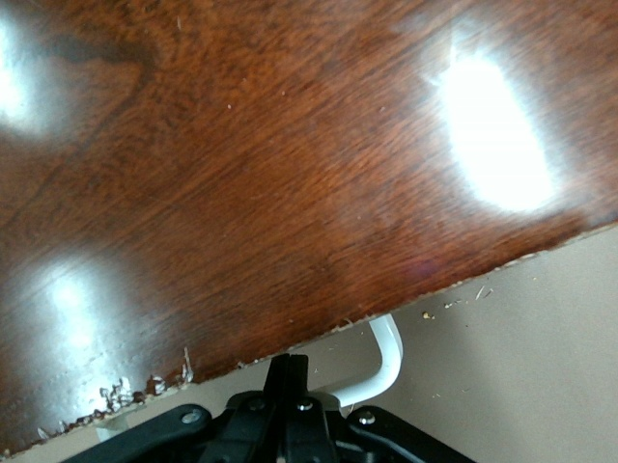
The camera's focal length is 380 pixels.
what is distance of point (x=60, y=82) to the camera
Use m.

Approximately 0.130 m.

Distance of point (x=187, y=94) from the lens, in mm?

Estimated at 112 mm.

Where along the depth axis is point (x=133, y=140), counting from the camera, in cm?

It's about 11.9 cm away.

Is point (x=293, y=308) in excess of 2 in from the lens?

yes

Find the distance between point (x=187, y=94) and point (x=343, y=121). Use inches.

Around 2.0 in, point to point.

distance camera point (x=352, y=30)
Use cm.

Close to 9.5 cm.

